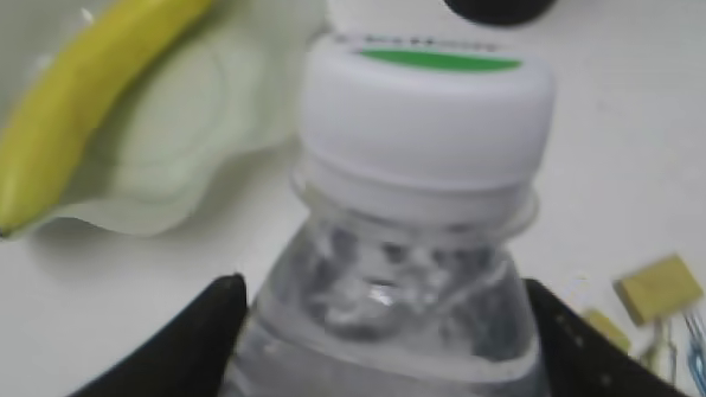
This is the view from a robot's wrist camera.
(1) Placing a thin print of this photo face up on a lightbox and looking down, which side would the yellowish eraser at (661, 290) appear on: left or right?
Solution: Right
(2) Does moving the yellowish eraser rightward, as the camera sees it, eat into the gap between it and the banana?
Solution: No
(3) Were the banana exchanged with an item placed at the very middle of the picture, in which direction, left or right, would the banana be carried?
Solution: Right
